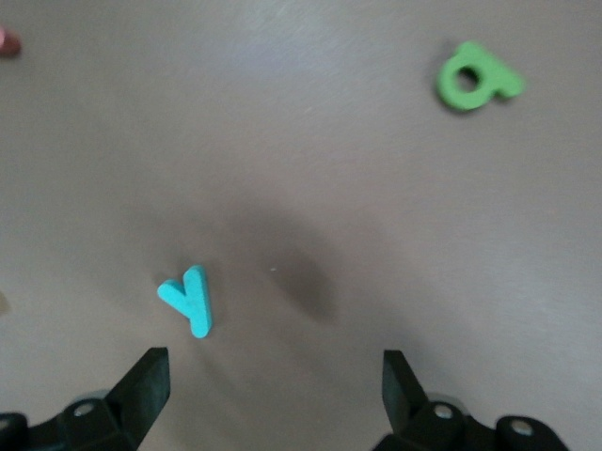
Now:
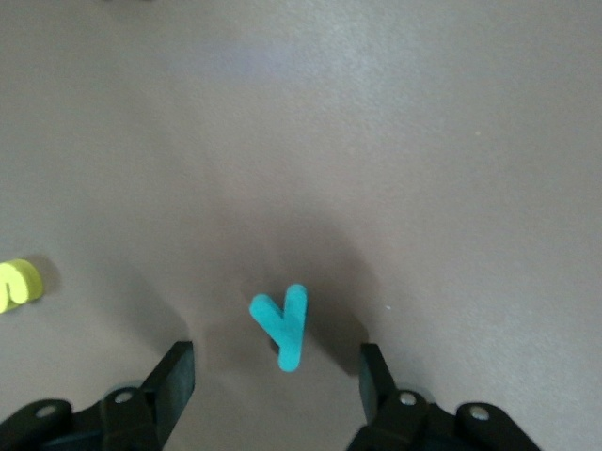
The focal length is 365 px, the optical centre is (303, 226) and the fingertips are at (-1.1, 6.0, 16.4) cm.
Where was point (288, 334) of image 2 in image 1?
[192, 307]
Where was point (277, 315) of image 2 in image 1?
[180, 293]
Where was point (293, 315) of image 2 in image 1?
[192, 291]
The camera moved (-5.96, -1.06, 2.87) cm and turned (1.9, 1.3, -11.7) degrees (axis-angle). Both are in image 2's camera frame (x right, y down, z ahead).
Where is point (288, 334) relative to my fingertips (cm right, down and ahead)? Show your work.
In image 1: (192, 307)
Lens distortion: small
Corrected for the turn = (192, 307) rotated by (-1.9, -1.3, 11.7) degrees = (167, 295)
Disparity in x = 167 − 288 = -121 px
Pixels from centre = 167 − 303 = -136 px
Depth = (focal length × move right − pixels from centre × move ahead) / disparity = (365 × (-5.96) − (-136) × 2.87) / (-121) = (-2175.4 − (-390.32)) / (-121) = -1785.08 / (-121) = 14.8 cm
Right of the camera = (x − centre x) × depth / focal length = (288 − 303) × 14.8 / 365 = -0.6 cm
Down from the camera = (y − centre y) × depth / focal length = (334 − 226) × 14.8 / 365 = 4.4 cm
Offset = (right, down, depth) − fingertips = (-0.6, 4.4, 14.8) − (-1.1, 6.0, 16.4) = (0.5, -1.6, -1.6) cm
Is that point where the fingertips would close? maybe
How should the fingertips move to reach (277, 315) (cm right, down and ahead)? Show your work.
In image 1: (180, 293)
Lens distortion: small
Corrected for the turn = (180, 293) rotated by (-1.9, -1.3, 11.7) degrees = (158, 278)
Disparity in x = 158 − 277 = -119 px
Pixels from centre = 158 − 303 = -145 px
Depth = (focal length × move right − pixels from centre × move ahead) / disparity = (365 × (-5.96) − (-145) × 2.87) / (-119) = (-2175.4 − (-416.15)) / (-119) = -1759.25 / (-119) = 14.8 cm
Right of the camera = (x − centre x) × depth / focal length = (277 − 303) × 14.8 / 365 = -1.1 cm
Down from the camera = (y − centre y) × depth / focal length = (315 − 226) × 14.8 / 365 = 3.6 cm
Offset = (right, down, depth) − fingertips = (-1.1, 3.6, 14.8) − (-1.1, 6.0, 16.4) = (0.0, -2.4, -1.6) cm
Is that point where the fingertips would close? no
